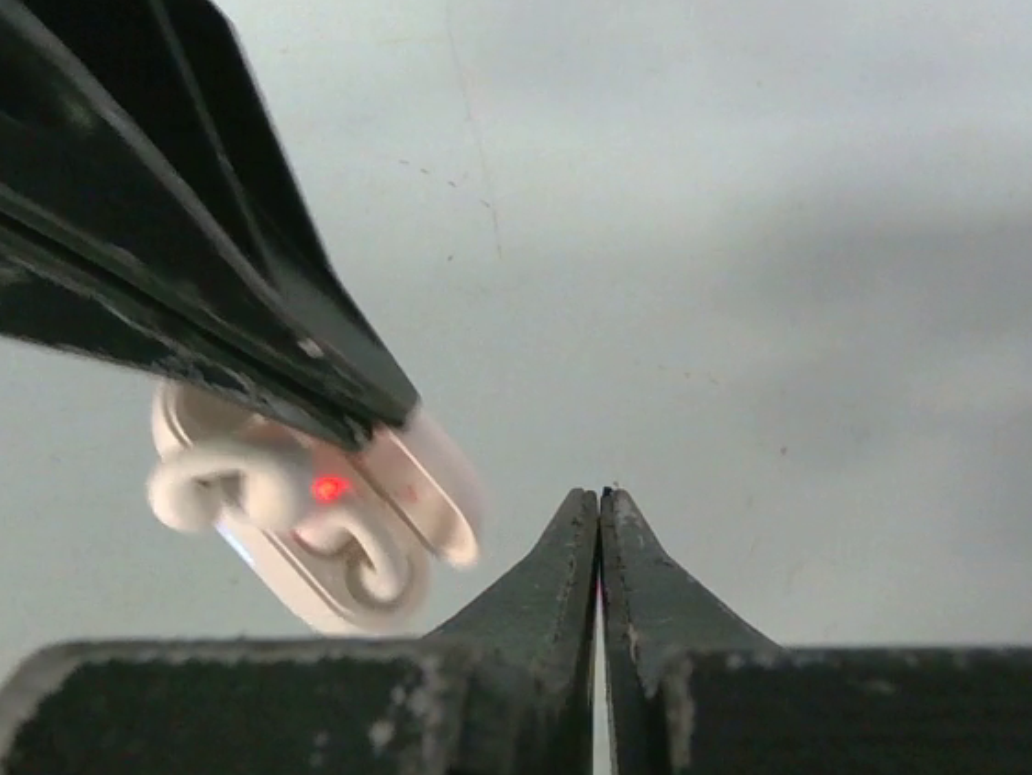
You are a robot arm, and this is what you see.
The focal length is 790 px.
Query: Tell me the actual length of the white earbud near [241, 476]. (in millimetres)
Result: 27
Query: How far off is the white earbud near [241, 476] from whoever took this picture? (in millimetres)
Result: 142
